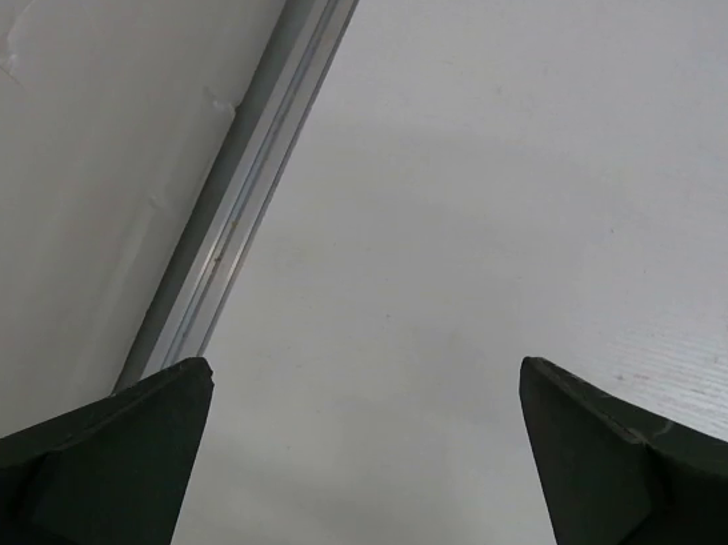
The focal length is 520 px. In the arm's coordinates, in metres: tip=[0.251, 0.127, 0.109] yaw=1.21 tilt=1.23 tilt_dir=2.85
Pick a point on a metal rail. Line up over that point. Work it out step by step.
Metal rail: pixel (238, 212)
Spot straight below the gripper: (413, 416)
Gap right in the picture ≈ -0.104 m
Gap up in the picture ≈ 0.125 m
Picture right, in the arm's axes = (cos(yaw), sin(yaw)) = (cos(1.21), sin(1.21)) = (0.353, 0.936)
Picture up, in the arm's axes = (-sin(yaw), cos(yaw)) = (-0.936, 0.353)
Move = gap right × picture right + gap up × picture up = -0.104 × (0.353, 0.936) + 0.125 × (-0.936, 0.353) = (-0.154, -0.053) m
Goal = tip + move = (0.251, 0.127) + (-0.154, -0.053) = (0.097, 0.074) m
Length of the move = √((-0.154)² + (-0.053)²) = 0.163 m
Lined up before moving (within 0.02 m)? 0.163 ≥ 0.02, so no
